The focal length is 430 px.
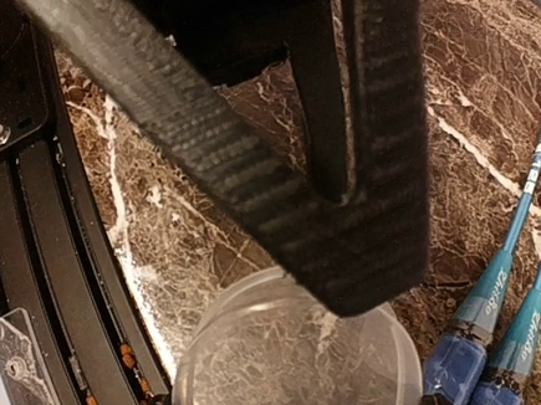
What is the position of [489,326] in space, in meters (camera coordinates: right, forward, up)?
(0.096, 0.165, -0.055)

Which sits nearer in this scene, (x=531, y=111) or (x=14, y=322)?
(x=14, y=322)

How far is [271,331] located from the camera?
0.09 meters

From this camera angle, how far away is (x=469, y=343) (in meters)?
0.16

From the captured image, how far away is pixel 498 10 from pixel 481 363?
0.25 meters

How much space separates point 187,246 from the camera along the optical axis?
0.21m

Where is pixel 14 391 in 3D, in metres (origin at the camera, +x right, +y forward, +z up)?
(-0.135, 0.181, -0.098)

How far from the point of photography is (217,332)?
0.09 metres

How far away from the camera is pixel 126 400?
183mm

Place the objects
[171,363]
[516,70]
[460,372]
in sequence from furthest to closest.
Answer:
[516,70], [171,363], [460,372]

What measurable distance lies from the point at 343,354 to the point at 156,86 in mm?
67

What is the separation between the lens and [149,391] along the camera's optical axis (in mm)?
191

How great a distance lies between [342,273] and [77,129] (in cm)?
22.7

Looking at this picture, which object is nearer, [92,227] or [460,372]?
[460,372]

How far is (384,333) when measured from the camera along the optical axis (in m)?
0.09

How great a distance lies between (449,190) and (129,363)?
0.19 metres

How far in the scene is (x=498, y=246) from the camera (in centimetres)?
20.2

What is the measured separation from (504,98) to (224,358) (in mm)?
237

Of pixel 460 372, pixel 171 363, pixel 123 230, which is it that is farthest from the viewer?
pixel 123 230

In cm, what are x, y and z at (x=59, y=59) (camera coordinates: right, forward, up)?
(-14.8, 26.1, 9.9)

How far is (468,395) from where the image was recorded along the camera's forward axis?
155 millimetres

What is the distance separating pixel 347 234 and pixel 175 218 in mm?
169

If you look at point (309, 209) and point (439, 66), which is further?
point (439, 66)
